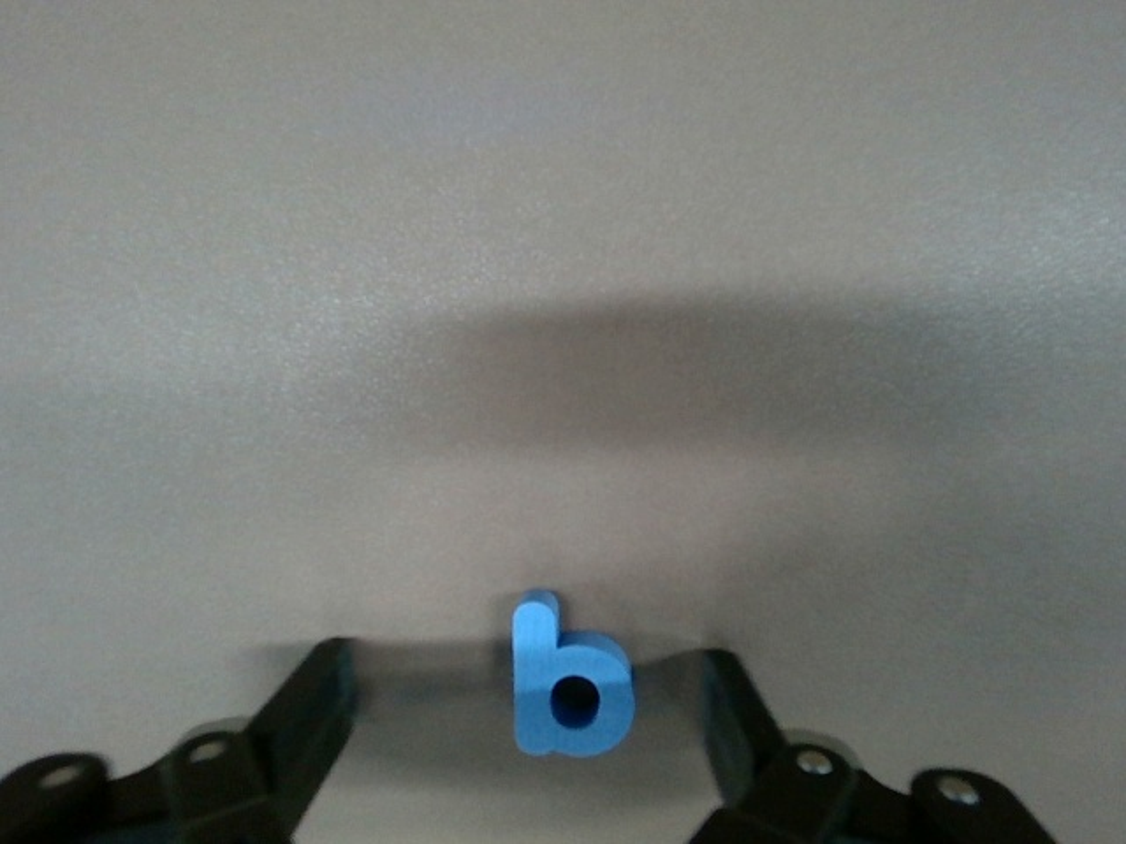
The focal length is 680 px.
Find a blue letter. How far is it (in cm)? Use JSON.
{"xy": [572, 677], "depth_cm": 14.9}
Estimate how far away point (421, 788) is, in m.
0.152
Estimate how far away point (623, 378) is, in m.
0.139
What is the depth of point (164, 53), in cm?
13.5
